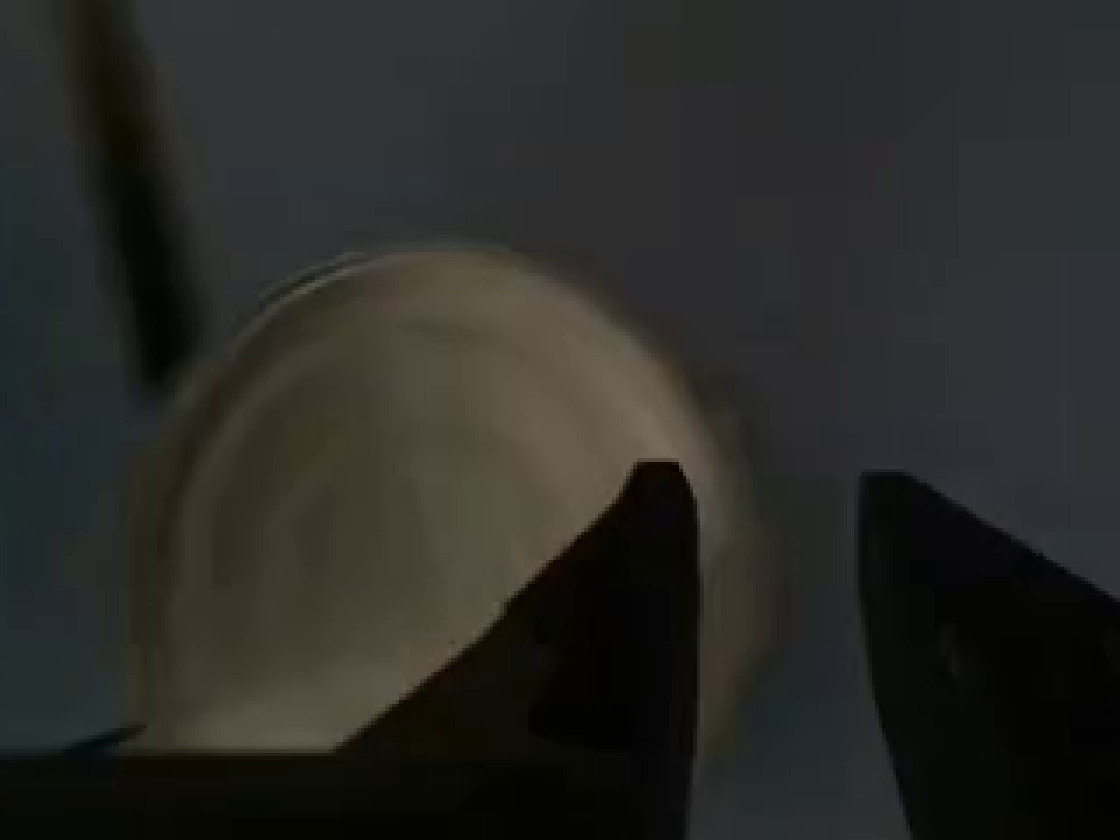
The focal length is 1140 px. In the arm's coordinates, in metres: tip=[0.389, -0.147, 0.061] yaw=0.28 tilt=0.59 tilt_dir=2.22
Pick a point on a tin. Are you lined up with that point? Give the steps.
Tin: at (383, 516)
Going straight down, the gripper lands at: (851, 539)
Gap right in the picture ~ -0.073 m
Gap up in the picture ~ 0.004 m
Picture right, in the arm's axes = (cos(yaw), sin(yaw)) = (cos(0.28), sin(0.28)) = (0.961, 0.276)
Picture up, in the arm's axes = (-sin(yaw), cos(yaw)) = (-0.276, 0.961)
Move = gap right * picture right + gap up * picture up = -0.073 * (0.961, 0.276) + 0.004 * (-0.276, 0.961) = (-0.071, -0.016) m
Goal = tip + move = (0.389, -0.147) + (-0.071, -0.016) = (0.318, -0.163) m
Distance to move = sqrt((-0.071)**2 + (-0.016)**2) = 0.073 m
Lined up (within 0.02 m)? 0.073 >= 0.02, so no
